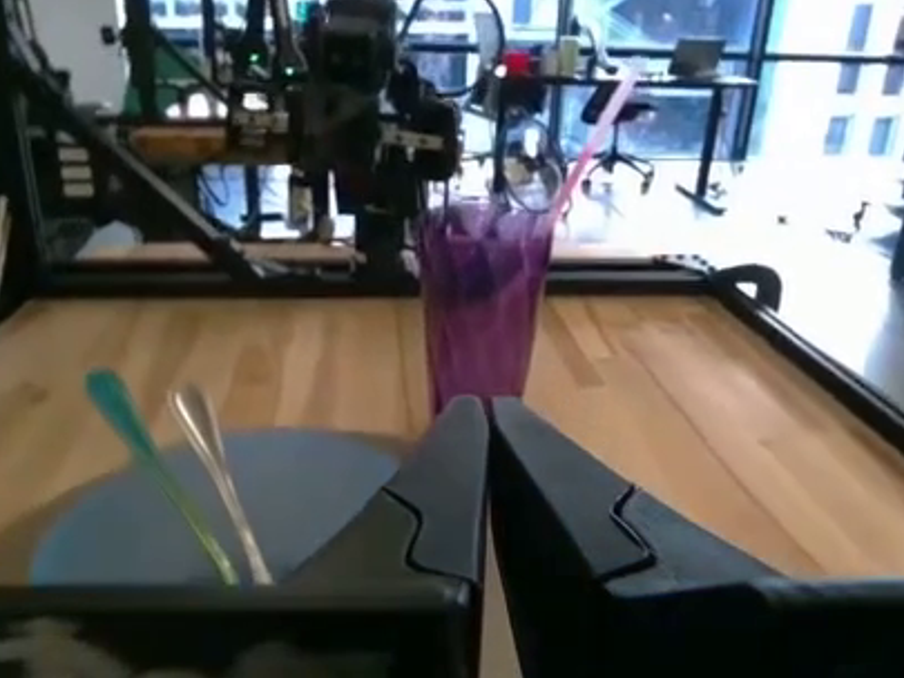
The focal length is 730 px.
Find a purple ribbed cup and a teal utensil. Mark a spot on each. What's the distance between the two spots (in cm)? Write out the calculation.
Purple ribbed cup: at (483, 250), depth ≈ 44.4 cm
Teal utensil: at (110, 395), depth ≈ 37.7 cm
Offset across the image ≈ 21.5 cm
Depth offset = 44.4 - 37.7 = 6.7 cm
Total distance = sqrt(offset across the image^2 + depth offset^2) = sqrt(21.5^2 + 6.7^2) = 22.5 cm
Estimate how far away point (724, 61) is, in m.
4.764
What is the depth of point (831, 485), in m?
0.477
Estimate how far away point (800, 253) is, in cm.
371.7
